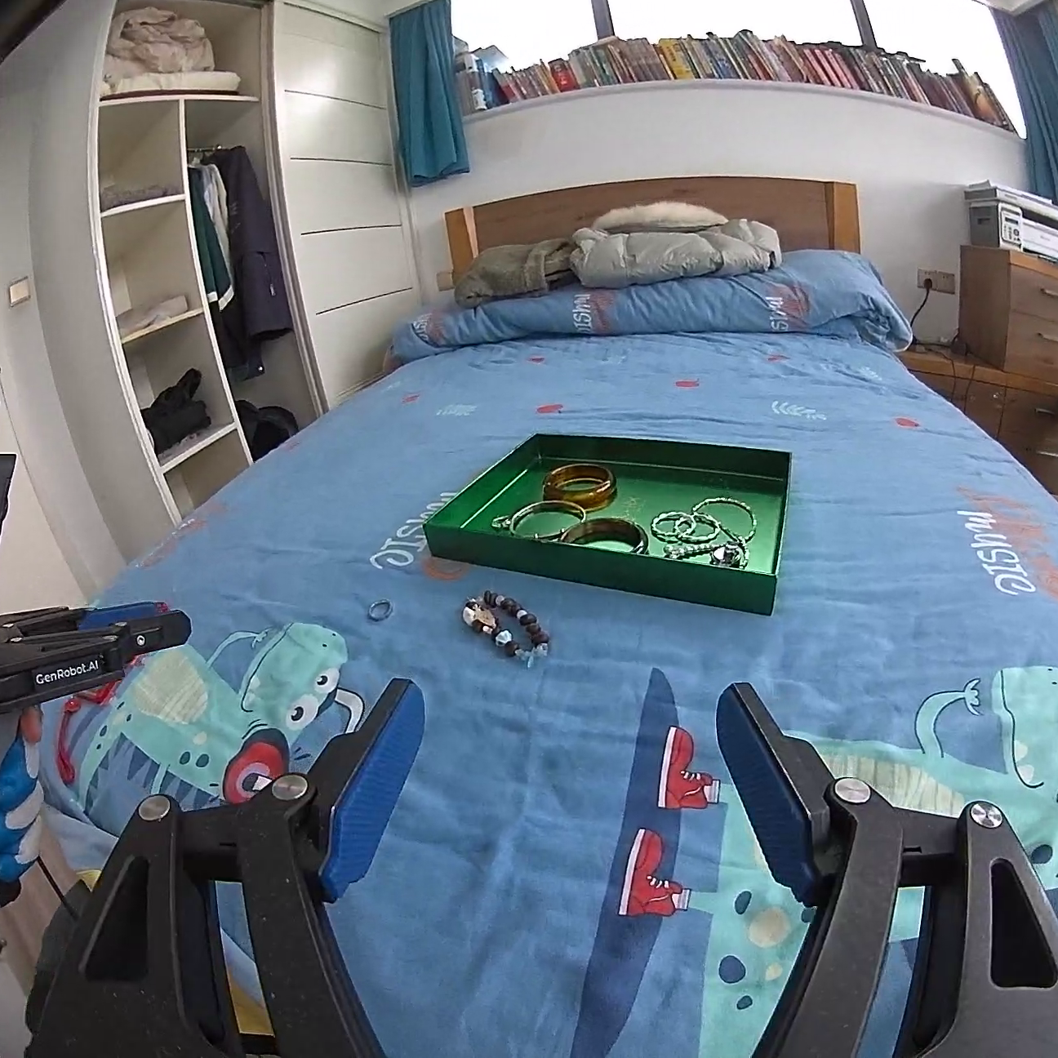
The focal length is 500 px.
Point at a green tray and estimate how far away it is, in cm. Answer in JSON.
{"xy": [661, 477], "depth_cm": 52.5}
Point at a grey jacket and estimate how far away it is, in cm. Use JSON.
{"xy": [606, 260], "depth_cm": 122.5}
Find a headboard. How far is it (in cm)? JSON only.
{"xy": [806, 212], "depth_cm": 132.4}
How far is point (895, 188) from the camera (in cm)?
117.9
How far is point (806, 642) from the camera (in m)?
0.305
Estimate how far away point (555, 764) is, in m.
0.262
